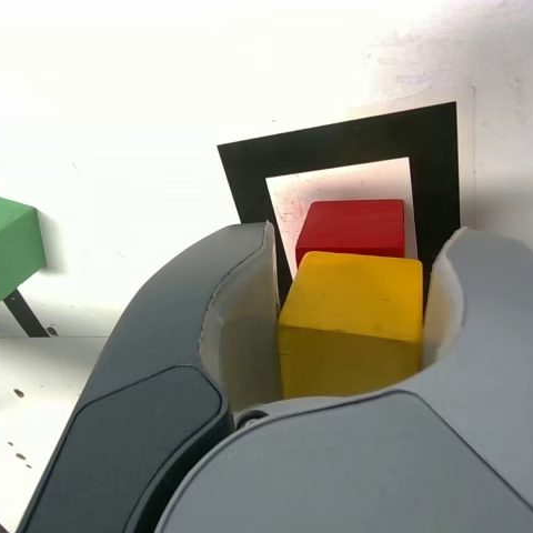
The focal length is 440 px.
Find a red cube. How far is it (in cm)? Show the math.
Pixel: (352, 225)
Edges: (300, 234), (404, 225)
Size in the image = √((404 - 300)² + (234 - 225)²) = 104 px
Actual size ≈ 4.0 cm
Distance = focal length · actual size / size in the image = 440 · 4.0 / 104 = 16.9 cm
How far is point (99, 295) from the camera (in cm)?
26.6
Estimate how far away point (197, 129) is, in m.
0.19
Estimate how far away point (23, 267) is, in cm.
24.1
